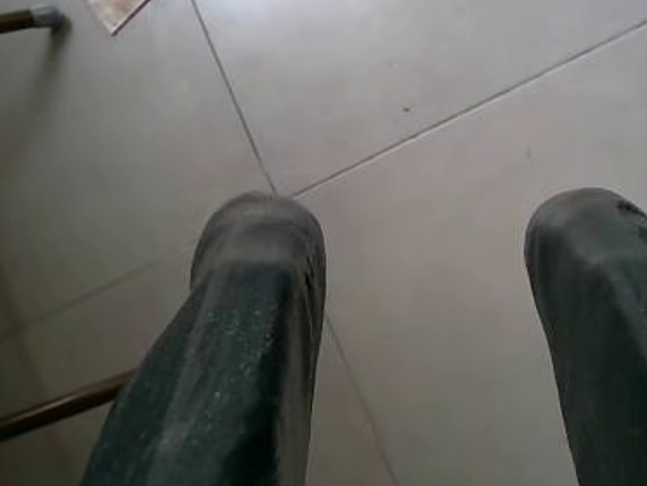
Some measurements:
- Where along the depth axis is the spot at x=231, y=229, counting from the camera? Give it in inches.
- around 3.4 inches
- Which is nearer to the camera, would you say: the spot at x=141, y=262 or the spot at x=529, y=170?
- the spot at x=529, y=170
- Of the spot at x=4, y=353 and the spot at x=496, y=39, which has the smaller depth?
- the spot at x=496, y=39
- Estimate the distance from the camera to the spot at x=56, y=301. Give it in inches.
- around 33.7 inches
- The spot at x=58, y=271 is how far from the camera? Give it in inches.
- around 33.5 inches
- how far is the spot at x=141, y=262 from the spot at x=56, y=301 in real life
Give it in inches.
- around 5.2 inches
